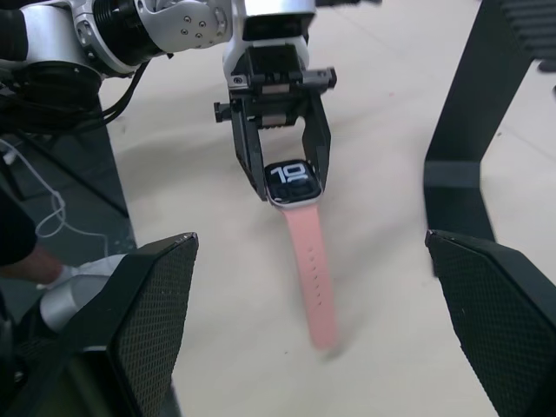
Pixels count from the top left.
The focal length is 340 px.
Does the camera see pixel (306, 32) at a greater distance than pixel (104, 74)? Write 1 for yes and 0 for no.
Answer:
0
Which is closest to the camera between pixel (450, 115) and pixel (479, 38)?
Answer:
pixel (479, 38)
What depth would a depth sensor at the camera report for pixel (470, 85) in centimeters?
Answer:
25.1
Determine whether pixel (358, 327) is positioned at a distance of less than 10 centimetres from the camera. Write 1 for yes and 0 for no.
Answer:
0
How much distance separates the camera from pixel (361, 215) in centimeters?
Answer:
31.2
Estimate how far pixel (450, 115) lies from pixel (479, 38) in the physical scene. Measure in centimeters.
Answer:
6.7
